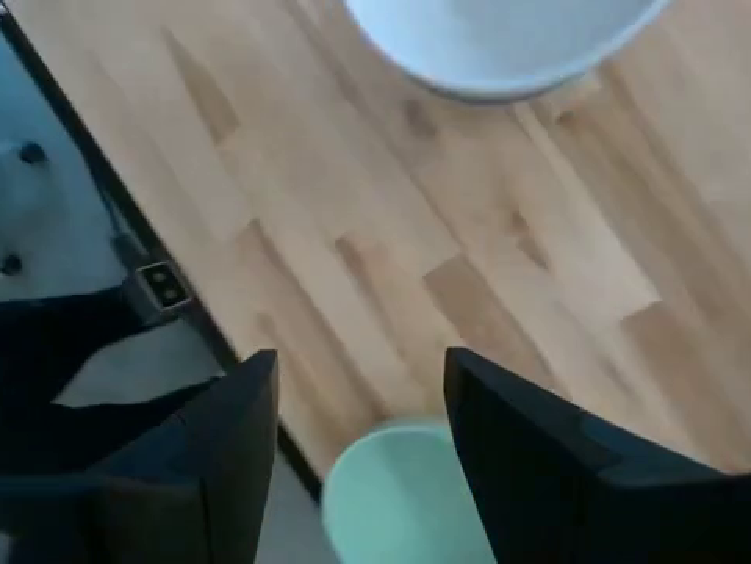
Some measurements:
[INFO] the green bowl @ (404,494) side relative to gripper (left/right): right
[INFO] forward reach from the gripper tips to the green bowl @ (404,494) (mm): 251
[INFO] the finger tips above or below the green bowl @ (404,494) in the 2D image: above
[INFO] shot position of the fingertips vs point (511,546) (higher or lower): higher
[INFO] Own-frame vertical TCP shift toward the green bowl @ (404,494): down
